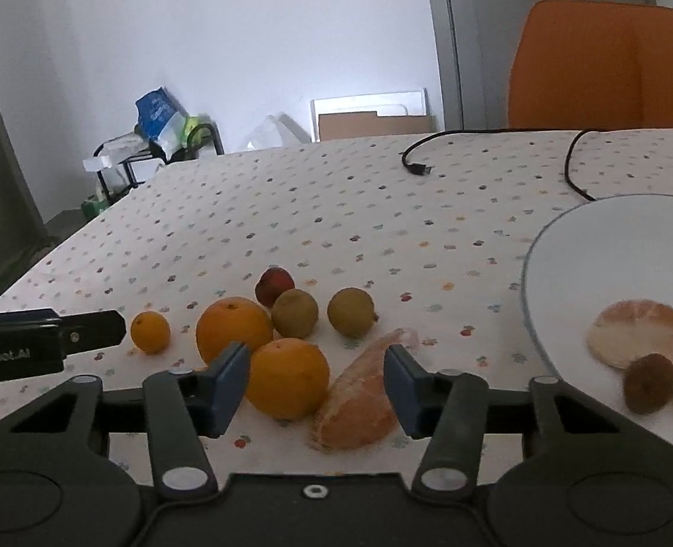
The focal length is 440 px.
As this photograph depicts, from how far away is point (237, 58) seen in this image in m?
1.650

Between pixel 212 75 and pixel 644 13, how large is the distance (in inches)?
65.28

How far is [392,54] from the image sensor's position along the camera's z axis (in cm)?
150.6

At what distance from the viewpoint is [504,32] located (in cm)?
133.4

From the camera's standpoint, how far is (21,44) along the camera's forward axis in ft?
5.805

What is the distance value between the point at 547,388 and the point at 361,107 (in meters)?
1.693

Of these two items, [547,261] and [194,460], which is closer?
[194,460]

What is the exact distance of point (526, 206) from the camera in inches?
12.58

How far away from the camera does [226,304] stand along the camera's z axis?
225 mm

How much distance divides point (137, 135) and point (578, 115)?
1855 millimetres

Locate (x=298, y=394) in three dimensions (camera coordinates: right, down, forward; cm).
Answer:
(-1.6, 5.2, 18.7)

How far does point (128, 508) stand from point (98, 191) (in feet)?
7.581

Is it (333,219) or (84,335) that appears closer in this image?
(84,335)

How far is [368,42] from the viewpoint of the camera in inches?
58.96

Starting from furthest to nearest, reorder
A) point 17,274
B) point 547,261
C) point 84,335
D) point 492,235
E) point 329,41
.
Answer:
point 17,274
point 329,41
point 492,235
point 547,261
point 84,335

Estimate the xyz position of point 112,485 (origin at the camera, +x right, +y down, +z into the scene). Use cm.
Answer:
(-3.1, 3.1, 5.2)

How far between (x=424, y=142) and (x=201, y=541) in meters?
0.473

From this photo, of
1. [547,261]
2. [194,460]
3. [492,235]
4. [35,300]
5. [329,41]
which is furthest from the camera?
[329,41]

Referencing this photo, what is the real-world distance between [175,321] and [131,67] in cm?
198.2

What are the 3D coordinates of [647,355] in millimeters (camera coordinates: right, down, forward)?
(139, 38, 160)

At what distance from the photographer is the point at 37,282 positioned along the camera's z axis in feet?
1.168

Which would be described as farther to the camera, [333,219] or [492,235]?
[333,219]

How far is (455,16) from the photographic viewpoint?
1.348m
